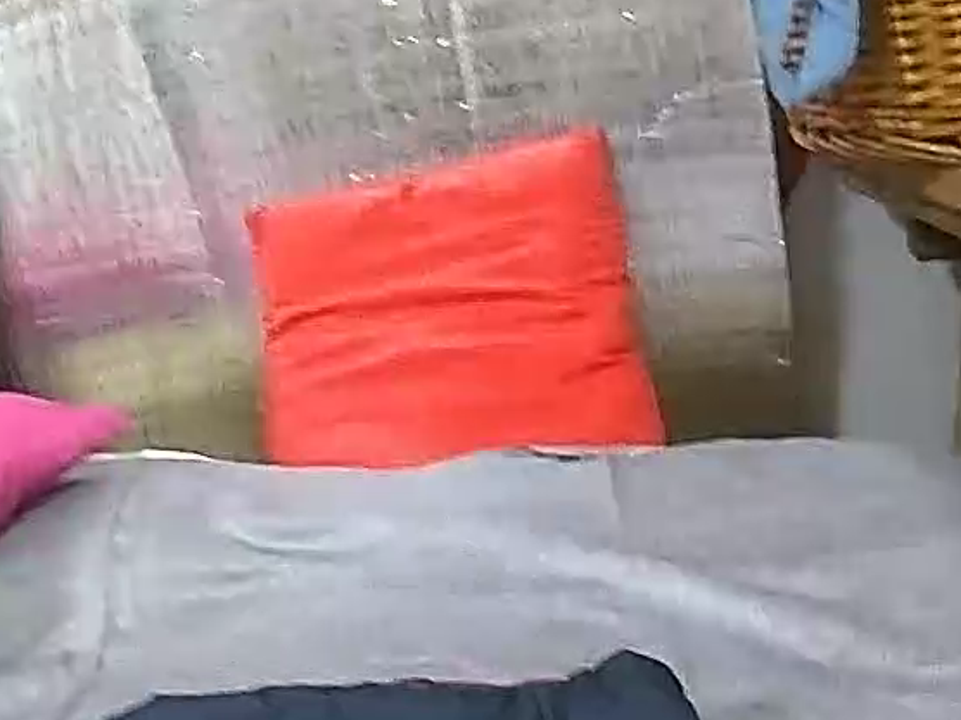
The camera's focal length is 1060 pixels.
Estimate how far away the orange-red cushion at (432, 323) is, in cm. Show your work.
Physical span: about 38.5 cm
Endpoints: (263, 357), (628, 285)
Span in pixels = sqrt((628 - 263)^2 + (357 - 285)^2) = 372 px
Distance = focal length * physical span / span in pixels = 1060 * 38.5 / 372 = 109.7 cm
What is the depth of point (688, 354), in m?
1.156
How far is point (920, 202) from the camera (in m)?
0.797
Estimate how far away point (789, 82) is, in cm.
69.7
